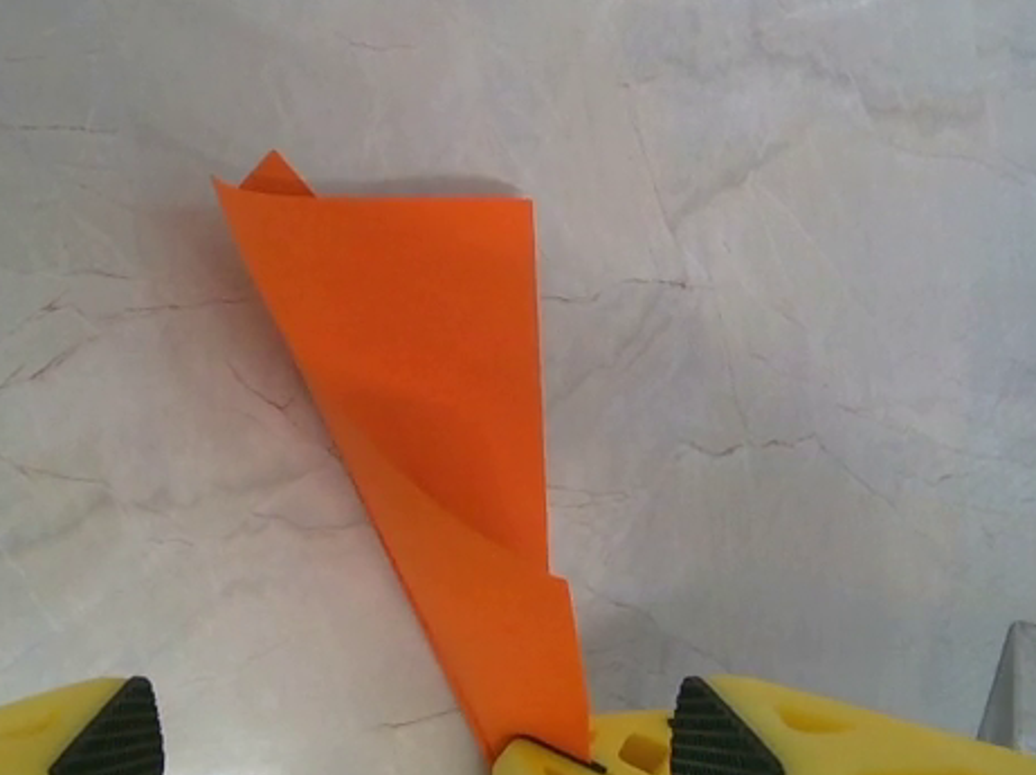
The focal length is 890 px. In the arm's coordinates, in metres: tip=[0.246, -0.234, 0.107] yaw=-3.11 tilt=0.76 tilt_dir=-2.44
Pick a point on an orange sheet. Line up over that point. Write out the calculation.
Orange sheet: pixel (398, 297)
Spot straight below the gripper: (123, 572)
Error right in the image ≈ 0.060 m
Error up in the image ≈ 0.054 m
Image right, in the arm's axes = (cos(yaw), sin(yaw)) = (cos(-3.11), sin(-3.11)) = (-1.000, -0.032)
Image up, in the arm's axes = (-sin(yaw), cos(yaw)) = (0.032, -1.000)
Move = error right × image right + error up × image up = 0.060 × (-1.000, -0.032) + 0.054 × (0.032, -1.000) = (-0.058, -0.056) m
Target = tip + move = (0.246, -0.234) + (-0.058, -0.056) = (0.188, -0.290) m
Length of the move = √((-0.058)² + (-0.056)²) = 0.081 m
Lined up already (within 0.02 m)? 0.081 ≥ 0.02, so no
